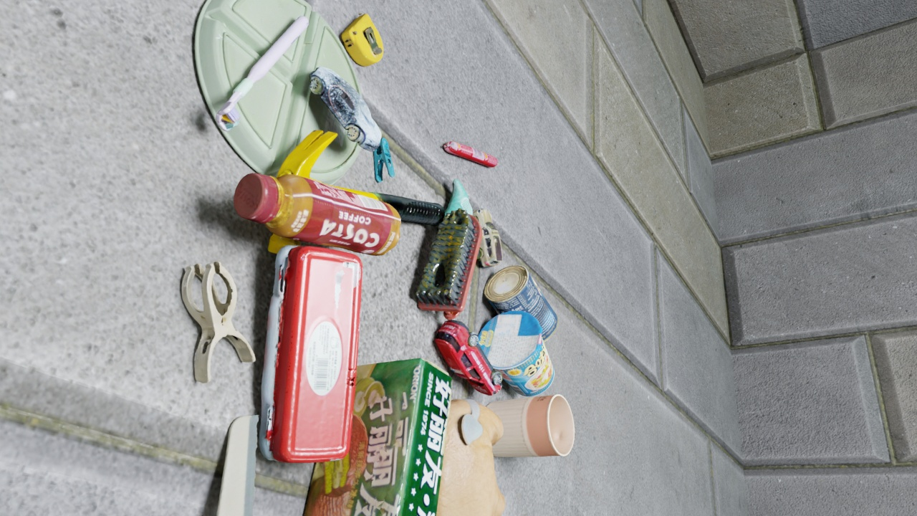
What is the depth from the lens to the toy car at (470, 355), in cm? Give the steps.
Edges: (442, 324), (492, 395)
Physical size parallel to the image plane ≈ 11.5 cm
Size in the image = √((492 - 442)² + (395 - 324)²) = 87 px
Focal length ≈ 660 px
Distance = focal length · physical size / size in the image = 660 · 11.5 / 87 = 87.2 cm
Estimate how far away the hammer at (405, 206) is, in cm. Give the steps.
Edges: (268, 240), (443, 208)
Physical size parallel to the image plane ≈ 20.5 cm
Size in the image = √((443 - 268)² + (240 - 208)²) = 178 px
Distance = focal length · physical size / size in the image = 660 · 20.5 / 178 = 76.0 cm
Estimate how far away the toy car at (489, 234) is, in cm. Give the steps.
Edges: (485, 209), (490, 267)
Physical size parallel to the image plane ≈ 8.8 cm
Size in the image = √((490 - 485)² + (267 - 209)²) = 58 px
Distance = focal length · physical size / size in the image = 660 · 8.8 / 58 = 100.1 cm
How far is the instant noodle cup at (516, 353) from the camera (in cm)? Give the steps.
Edges: (499, 314), (539, 394)
Physical size parallel to the image plane ≈ 13.1 cm
Size in the image = √((539 - 499)² + (394 - 314)²) = 89 px
Distance = focal length · physical size / size in the image = 660 · 13.1 / 89 = 97.1 cm
